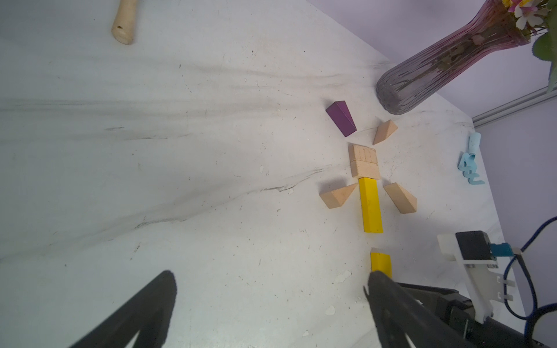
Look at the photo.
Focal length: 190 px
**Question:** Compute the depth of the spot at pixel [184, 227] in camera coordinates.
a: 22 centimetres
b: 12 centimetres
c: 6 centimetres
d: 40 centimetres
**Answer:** a

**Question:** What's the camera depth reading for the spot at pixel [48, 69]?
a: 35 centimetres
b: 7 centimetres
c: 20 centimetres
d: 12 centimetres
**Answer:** c

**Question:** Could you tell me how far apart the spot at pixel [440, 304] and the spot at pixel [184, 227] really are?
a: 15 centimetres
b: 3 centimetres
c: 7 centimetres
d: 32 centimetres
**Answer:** d

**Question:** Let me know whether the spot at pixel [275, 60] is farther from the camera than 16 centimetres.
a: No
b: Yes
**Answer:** b

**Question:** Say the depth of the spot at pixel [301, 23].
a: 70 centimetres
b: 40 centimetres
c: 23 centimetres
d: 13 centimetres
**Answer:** b

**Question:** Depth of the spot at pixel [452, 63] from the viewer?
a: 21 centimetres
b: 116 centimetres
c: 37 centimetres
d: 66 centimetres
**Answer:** c

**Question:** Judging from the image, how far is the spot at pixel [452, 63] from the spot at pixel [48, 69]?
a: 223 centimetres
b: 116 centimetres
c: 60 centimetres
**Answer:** c

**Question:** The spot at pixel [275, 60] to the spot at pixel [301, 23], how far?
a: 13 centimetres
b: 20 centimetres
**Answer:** a

